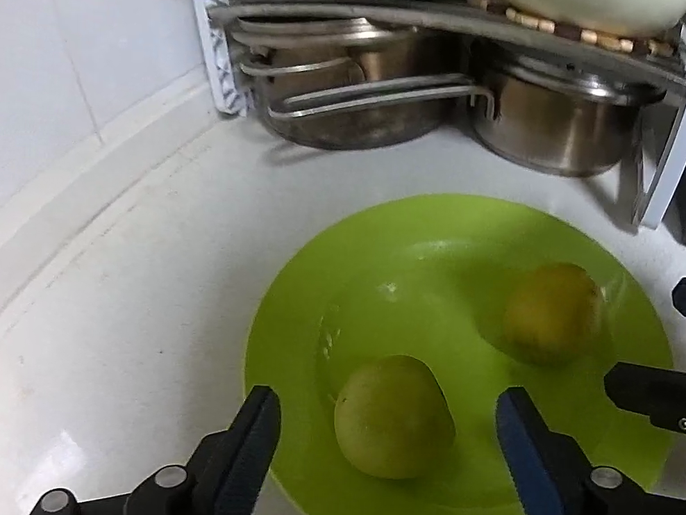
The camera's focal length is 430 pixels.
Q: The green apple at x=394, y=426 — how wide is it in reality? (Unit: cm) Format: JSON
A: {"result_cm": 4.3}
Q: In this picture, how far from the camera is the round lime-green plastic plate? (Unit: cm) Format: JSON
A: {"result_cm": 24.8}
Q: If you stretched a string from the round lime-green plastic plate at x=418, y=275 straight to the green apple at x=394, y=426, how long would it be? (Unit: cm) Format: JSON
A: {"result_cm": 11.6}
